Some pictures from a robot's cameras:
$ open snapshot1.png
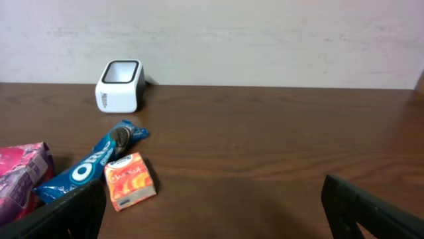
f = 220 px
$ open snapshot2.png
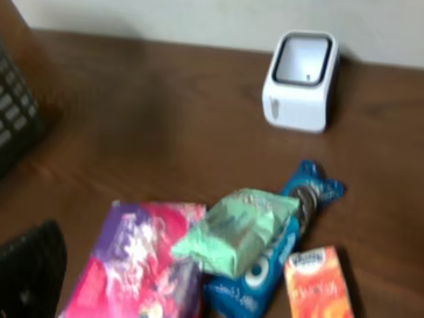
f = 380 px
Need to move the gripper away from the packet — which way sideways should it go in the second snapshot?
left
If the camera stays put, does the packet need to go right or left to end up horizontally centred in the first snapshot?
right
